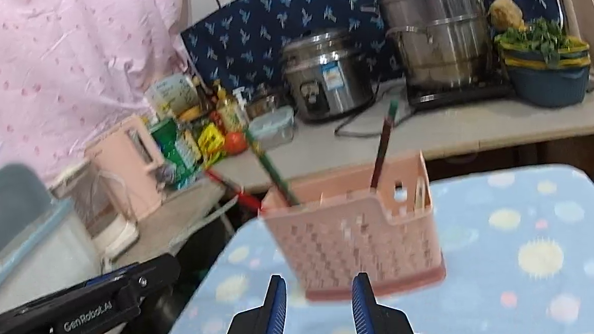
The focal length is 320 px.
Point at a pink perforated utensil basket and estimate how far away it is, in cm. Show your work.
Position in the image: (346, 229)
Edge pixels: (280, 249), (433, 217)
Size in pixels = √((433 - 280)² + (249 - 217)²) = 156 px
True size ≈ 17.8 cm
Depth = focal length × true size / size in pixels = 320 × 17.8 / 156 = 36.5 cm
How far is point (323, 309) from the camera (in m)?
0.394
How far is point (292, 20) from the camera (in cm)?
102.5
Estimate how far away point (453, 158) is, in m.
0.611
